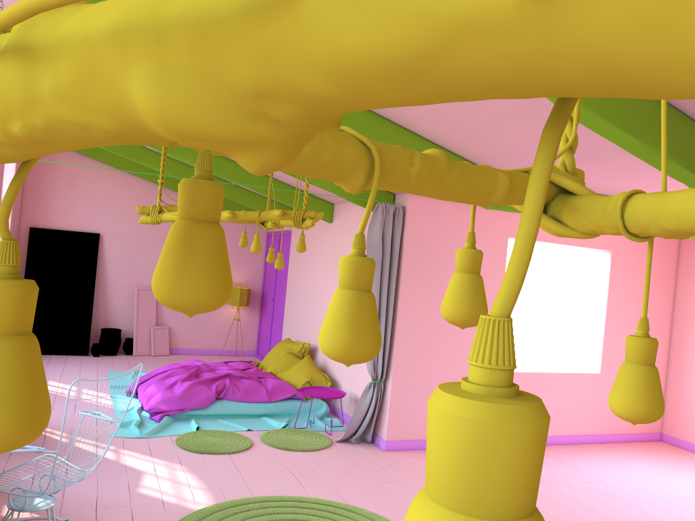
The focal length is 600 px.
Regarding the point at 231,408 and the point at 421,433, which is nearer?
the point at 421,433

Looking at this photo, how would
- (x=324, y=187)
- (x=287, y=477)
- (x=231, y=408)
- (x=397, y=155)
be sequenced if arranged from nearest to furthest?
(x=397, y=155)
(x=287, y=477)
(x=324, y=187)
(x=231, y=408)

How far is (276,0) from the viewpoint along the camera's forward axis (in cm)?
29

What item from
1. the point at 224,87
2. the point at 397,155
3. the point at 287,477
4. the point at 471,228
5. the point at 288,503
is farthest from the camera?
the point at 287,477

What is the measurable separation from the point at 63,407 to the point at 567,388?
6.33 m

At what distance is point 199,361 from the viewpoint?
28.5 feet

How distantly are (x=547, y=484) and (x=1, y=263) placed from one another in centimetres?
649

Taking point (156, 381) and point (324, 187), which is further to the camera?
point (156, 381)

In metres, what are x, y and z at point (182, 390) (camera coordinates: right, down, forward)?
(-2.01, 1.51, 7.37)

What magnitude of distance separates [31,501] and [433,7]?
463cm

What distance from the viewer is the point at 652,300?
8.28m

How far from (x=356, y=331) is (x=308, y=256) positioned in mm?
8939

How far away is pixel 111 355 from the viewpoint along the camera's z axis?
10954mm

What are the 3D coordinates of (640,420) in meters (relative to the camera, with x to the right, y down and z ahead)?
(0.56, 0.29, 1.16)

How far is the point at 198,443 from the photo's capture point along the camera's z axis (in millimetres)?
6351

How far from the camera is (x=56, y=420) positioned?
6.78m

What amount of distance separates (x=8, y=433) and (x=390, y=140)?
14.6 feet

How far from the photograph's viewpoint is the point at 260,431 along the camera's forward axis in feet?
23.3

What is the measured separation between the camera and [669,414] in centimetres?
836

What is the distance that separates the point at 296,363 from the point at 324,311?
2.87ft

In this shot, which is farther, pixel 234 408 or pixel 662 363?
pixel 662 363

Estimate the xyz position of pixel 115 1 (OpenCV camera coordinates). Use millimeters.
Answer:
(-143, -164, 371)

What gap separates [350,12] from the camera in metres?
0.27
